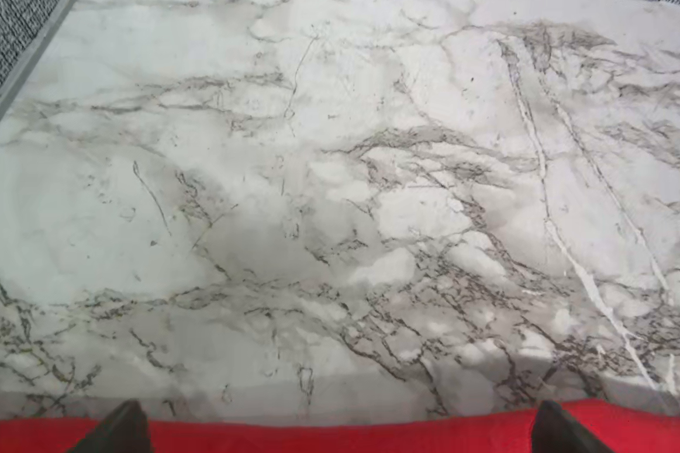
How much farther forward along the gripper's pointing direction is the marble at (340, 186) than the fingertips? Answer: Roughly 156 mm.
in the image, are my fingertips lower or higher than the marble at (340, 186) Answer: Lower.
